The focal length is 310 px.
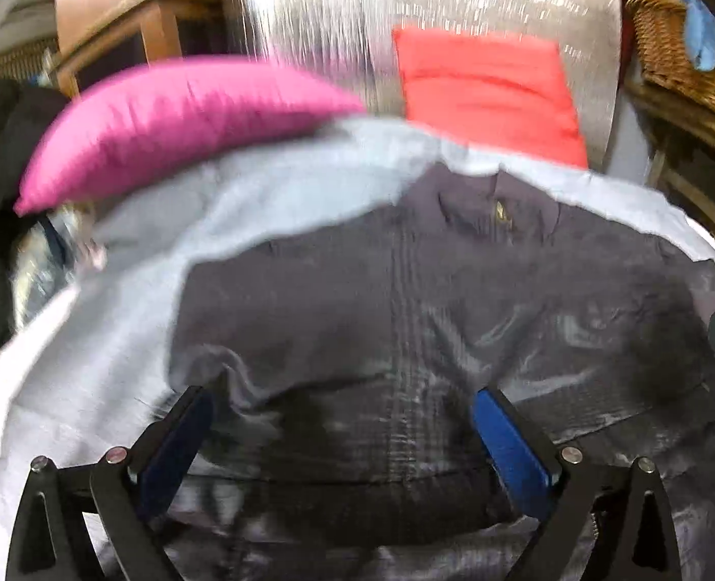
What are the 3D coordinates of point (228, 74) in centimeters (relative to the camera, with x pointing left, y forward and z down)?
(13.4, 25.6, -23.4)

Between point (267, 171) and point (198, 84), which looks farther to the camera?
point (267, 171)

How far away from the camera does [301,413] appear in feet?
0.419

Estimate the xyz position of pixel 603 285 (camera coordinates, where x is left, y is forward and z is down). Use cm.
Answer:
(-18.6, 18.2, -0.5)

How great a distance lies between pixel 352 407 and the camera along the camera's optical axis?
125 millimetres

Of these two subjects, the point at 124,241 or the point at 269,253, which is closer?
the point at 269,253

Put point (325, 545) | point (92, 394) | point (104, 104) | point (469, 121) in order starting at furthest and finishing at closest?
point (469, 121) → point (104, 104) → point (92, 394) → point (325, 545)

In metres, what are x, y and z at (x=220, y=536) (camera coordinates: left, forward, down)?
(0.058, 0.094, 0.106)

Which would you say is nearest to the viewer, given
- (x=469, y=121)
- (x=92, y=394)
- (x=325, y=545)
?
(x=325, y=545)

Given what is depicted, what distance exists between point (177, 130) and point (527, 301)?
1.104 feet

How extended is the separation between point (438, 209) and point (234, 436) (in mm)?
239

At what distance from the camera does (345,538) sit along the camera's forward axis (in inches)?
3.67

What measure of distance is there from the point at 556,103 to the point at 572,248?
0.481 m

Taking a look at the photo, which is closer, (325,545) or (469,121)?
(325,545)

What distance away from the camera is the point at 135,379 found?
171 millimetres

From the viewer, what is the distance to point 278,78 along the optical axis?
0.277 m

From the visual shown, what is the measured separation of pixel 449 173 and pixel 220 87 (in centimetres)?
25.9

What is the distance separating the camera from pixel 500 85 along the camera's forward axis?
1.563ft

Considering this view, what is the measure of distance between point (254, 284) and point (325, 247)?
0.248 feet

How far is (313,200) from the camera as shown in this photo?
12.23 inches

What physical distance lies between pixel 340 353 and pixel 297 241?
0.144 m

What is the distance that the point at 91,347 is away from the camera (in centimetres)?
20.0

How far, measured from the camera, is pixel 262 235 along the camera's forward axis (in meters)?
0.287
